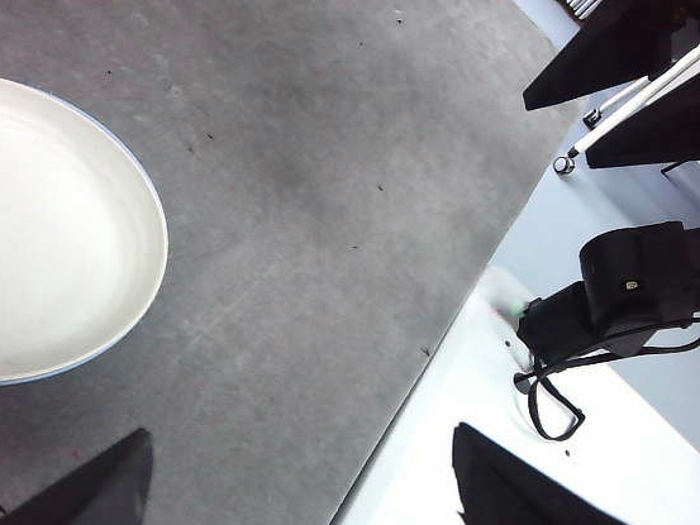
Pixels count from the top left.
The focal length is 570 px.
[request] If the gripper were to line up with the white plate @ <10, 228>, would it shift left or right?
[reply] left
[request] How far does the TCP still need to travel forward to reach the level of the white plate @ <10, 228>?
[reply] around 22.5 cm
